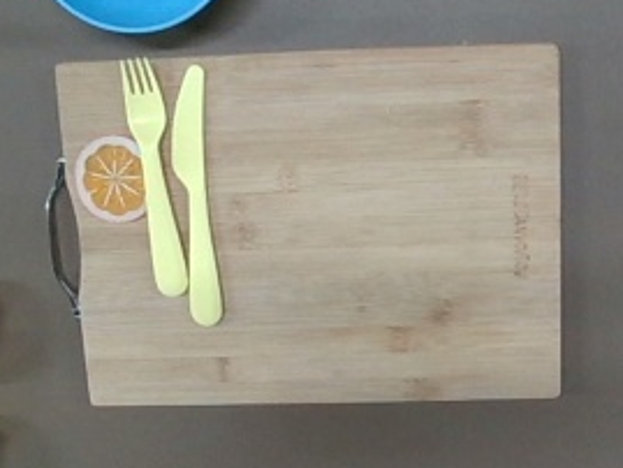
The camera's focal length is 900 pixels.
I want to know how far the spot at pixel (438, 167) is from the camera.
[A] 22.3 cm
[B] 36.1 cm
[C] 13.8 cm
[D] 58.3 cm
D
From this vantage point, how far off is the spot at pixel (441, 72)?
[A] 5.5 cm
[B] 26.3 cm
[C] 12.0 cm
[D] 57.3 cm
D
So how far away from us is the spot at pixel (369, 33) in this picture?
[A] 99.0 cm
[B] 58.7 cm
B
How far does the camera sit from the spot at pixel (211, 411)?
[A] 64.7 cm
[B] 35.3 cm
A
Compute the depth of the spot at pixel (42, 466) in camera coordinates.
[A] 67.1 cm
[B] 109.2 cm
A
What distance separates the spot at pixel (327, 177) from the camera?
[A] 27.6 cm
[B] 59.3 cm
B
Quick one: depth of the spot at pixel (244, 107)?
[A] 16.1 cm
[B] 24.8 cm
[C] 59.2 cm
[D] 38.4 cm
C
